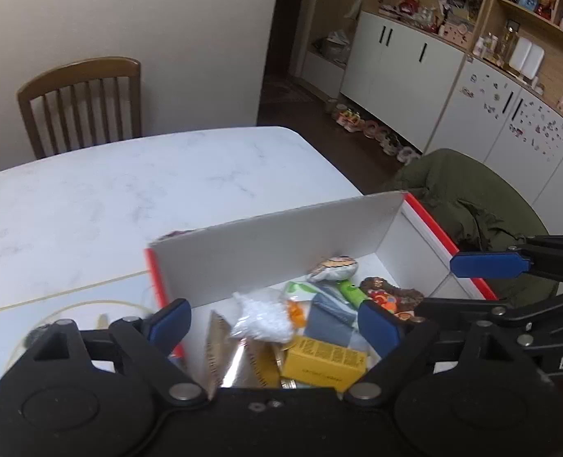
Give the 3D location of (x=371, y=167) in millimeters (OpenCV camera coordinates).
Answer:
(615, -416, 2006)

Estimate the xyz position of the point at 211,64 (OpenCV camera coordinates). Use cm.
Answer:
(-28.1, -66.3, 107.8)

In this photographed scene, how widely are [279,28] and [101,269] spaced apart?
9.787 feet

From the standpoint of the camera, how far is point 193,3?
85.7cm

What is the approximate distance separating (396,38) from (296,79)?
130.8 cm

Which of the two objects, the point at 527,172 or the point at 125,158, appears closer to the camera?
the point at 125,158

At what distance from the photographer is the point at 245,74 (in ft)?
3.892

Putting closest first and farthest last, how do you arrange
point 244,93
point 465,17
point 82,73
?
point 82,73
point 244,93
point 465,17

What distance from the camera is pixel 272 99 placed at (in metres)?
2.494

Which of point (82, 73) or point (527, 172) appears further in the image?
point (527, 172)

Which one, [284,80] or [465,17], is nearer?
[465,17]

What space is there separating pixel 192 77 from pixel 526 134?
1.716 meters

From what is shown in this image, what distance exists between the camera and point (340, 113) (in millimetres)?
2321

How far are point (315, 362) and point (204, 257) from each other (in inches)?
5.17

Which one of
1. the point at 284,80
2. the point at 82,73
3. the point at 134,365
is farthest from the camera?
the point at 284,80

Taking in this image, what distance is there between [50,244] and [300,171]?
0.400 meters

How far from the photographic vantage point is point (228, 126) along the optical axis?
134.0 centimetres

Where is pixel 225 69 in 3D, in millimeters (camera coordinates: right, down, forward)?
(-228, -660, 1128)

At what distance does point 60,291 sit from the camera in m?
0.276

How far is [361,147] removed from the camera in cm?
218.4

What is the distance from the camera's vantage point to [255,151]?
1.720 ft

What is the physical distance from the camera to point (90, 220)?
354 mm

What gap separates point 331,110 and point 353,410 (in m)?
2.619
